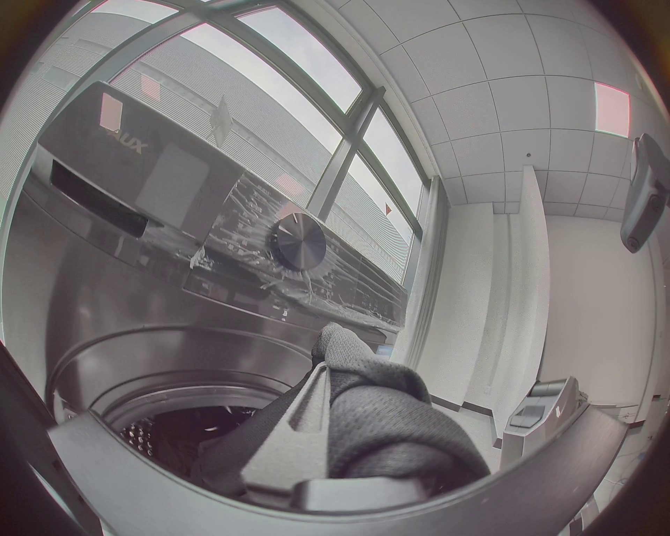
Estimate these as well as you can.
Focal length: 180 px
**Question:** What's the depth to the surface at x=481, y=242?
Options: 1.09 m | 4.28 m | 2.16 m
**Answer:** 2.16 m

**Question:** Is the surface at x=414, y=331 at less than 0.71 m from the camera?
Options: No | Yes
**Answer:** No

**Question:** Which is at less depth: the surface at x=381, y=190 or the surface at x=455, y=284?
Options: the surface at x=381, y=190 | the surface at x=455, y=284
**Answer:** the surface at x=381, y=190

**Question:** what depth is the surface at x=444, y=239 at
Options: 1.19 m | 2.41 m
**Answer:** 2.41 m

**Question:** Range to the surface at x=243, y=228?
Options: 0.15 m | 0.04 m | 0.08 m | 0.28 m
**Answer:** 0.15 m

